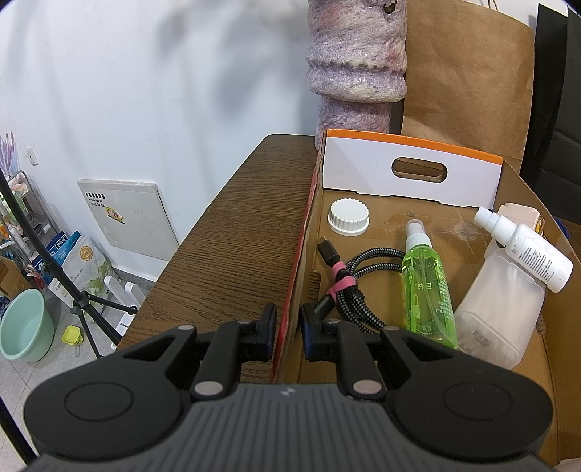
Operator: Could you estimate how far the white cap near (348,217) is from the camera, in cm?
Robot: 24.5 centimeters
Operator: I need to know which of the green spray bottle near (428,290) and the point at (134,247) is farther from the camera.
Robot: The point at (134,247)
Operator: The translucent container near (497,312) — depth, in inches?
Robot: 5.2 inches
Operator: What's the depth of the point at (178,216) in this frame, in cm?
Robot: 70.3 centimeters
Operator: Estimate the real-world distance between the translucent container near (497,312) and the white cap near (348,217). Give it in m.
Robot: 0.154 meters
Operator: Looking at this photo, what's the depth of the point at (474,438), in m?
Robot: 0.033 meters
